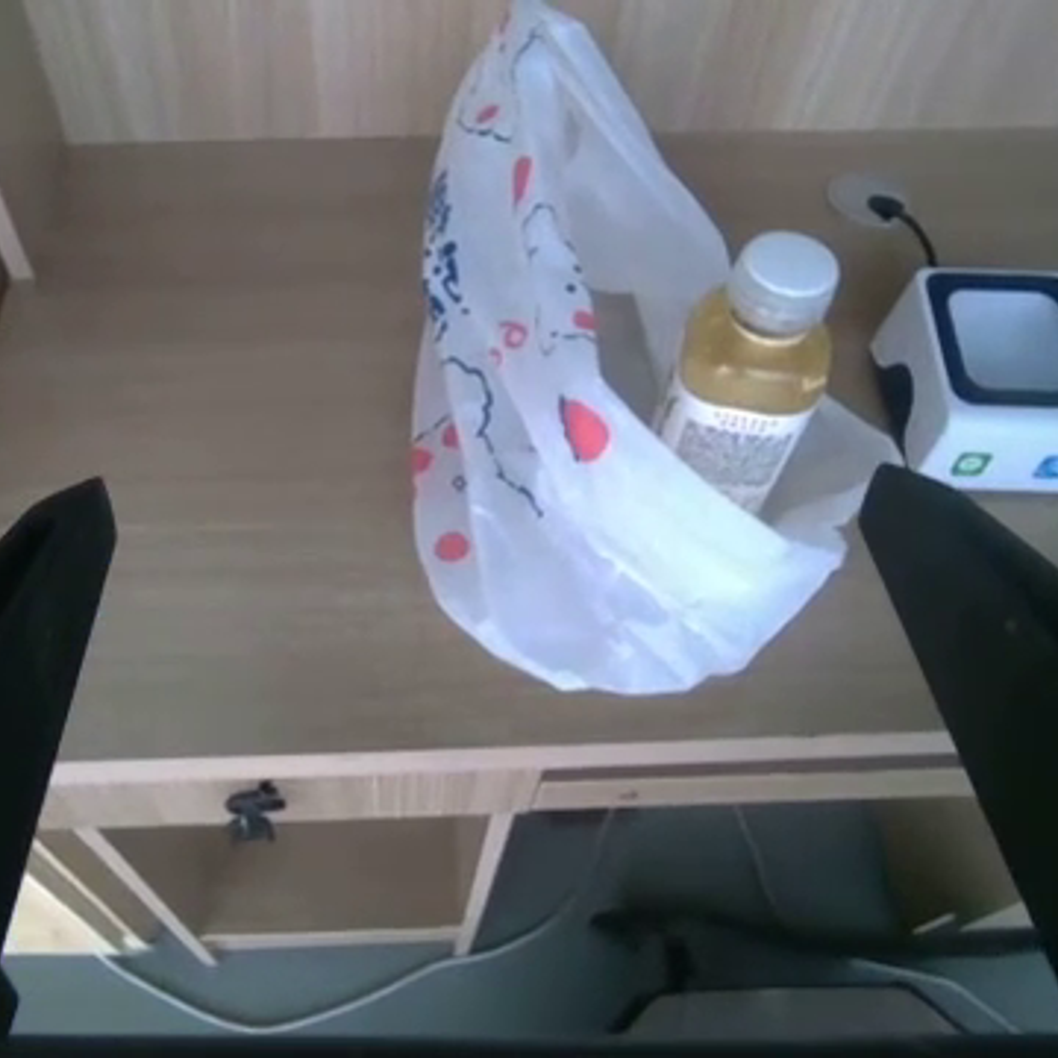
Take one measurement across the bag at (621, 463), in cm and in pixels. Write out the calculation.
Real span ≈ 26.8 cm
Opposite edges: (430, 206), (758, 647)
Span in pixels = √((758 − 430)² + (647 − 206)²) = 550 px
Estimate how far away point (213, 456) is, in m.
0.54
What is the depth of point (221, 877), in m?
1.00
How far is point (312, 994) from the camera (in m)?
1.04
